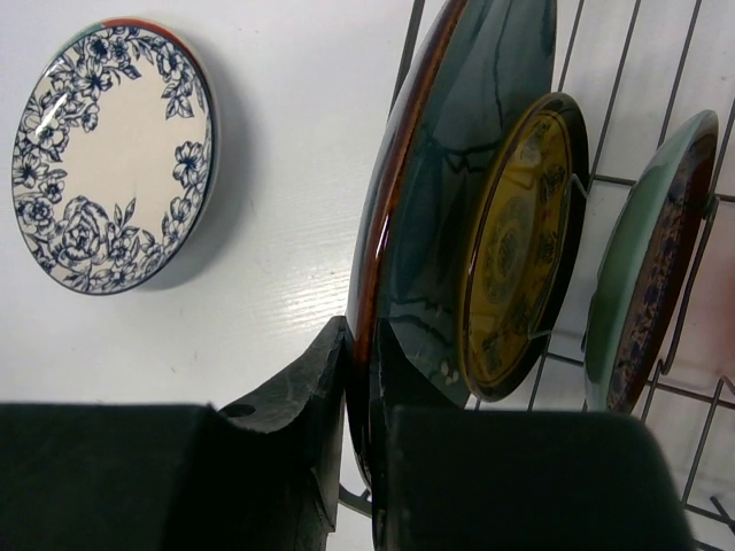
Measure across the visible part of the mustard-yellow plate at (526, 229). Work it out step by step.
Real size ≈ 14.5 cm
Edge pixels: (486, 398), (558, 93)
Size in the image = √((558 - 486)² + (398 - 93)²) = 313 px
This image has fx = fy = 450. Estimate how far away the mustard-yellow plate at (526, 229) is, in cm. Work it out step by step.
Depth = focal length × real size / size in the image = 450 × 14.5 / 313 = 20.8 cm
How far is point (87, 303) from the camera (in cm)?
40.9
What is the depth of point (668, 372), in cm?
26.1
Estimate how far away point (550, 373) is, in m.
0.283
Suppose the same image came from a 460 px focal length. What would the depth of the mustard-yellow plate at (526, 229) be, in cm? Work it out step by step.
Depth = focal length × real size / size in the image = 460 × 14.5 / 313 = 21.3 cm
